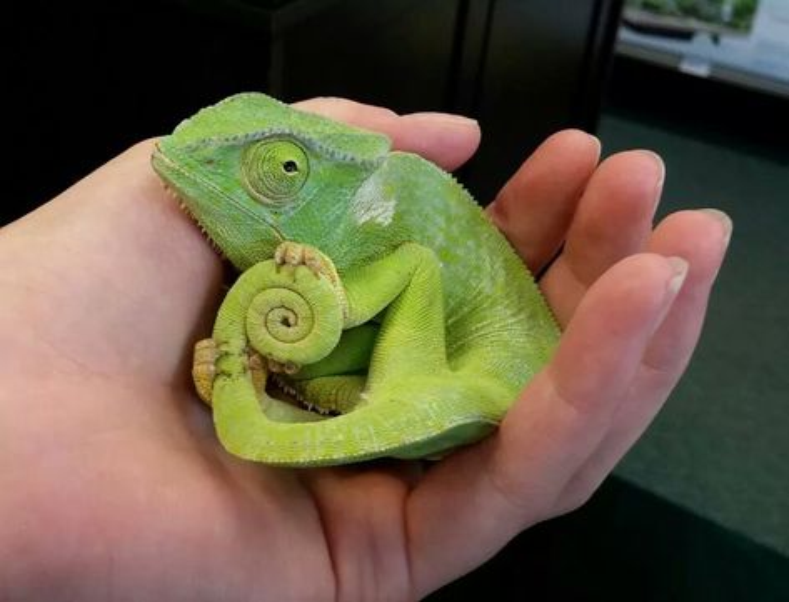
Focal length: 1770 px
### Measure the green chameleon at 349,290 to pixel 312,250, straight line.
roughly 0.9 centimetres

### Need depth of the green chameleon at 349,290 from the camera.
I'd estimate 27.1 centimetres.

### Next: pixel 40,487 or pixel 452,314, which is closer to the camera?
Pretty sure it's pixel 40,487.

